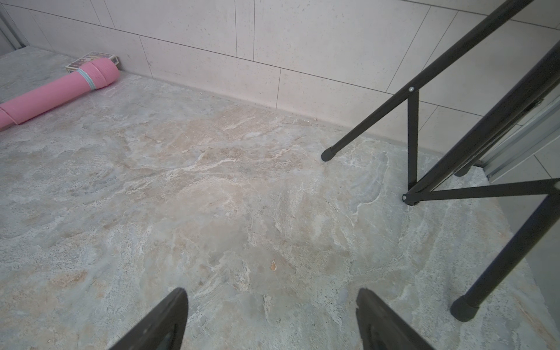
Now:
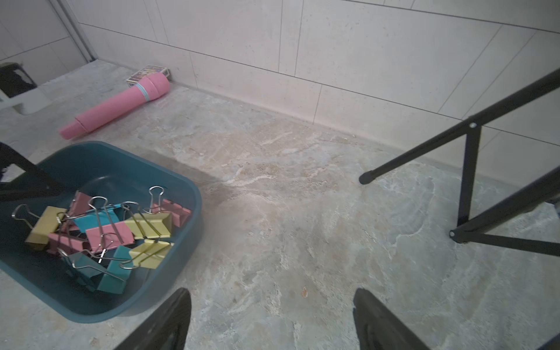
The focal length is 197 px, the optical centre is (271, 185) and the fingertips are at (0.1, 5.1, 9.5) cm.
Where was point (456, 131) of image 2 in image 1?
[398, 97]
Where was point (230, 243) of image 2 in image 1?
[194, 228]
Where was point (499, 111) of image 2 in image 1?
[430, 74]
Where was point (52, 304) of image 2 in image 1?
out of view
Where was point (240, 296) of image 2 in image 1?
[206, 278]
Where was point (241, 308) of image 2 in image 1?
[208, 290]
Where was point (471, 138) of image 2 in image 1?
[411, 102]
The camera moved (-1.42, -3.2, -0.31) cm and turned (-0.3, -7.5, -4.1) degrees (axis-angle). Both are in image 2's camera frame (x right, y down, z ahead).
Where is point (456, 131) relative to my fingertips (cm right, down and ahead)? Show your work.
Same point in image 1: (398, 97)
Lens distortion: small, but non-square pixels can throw off triangulation
Estimated depth ≈ 21.6 cm
Right of the camera ≈ 20.4 cm
Down from the camera ≈ -5.5 cm
Offset = (right, down, depth) - fingertips = (20.4, -5.5, 21.6) - (0.1, 5.1, 9.5) = (20.3, -10.6, 12.1) cm
Between the fingers? no
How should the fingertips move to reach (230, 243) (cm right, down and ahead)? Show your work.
Same point in image 1: (194, 228)
Lens distortion: small
Without the rotation = (194, 228) rotated by (0.3, 7.5, 4.1) degrees = (220, 221)
Shift in y = 221 - 243 = -22 px
Pixels from centre = 221 - 185 = 36 px
Depth = (focal length · move down - pixels from centre · move ahead) / shift = (197 · (-3.2) - 36 · (-0.31)) / (-22) = (-630.4 - (-11.16)) / (-22) = -619.24 / (-22) = 28.1 cm
Right of the camera ≈ -5.9 cm
Down from the camera ≈ 7.8 cm
Offset = (right, down, depth) - fingertips = (-5.9, 7.8, 28.1) - (0.1, 5.1, 9.5) = (-6.0, 2.7, 18.6) cm
Between the fingers? no
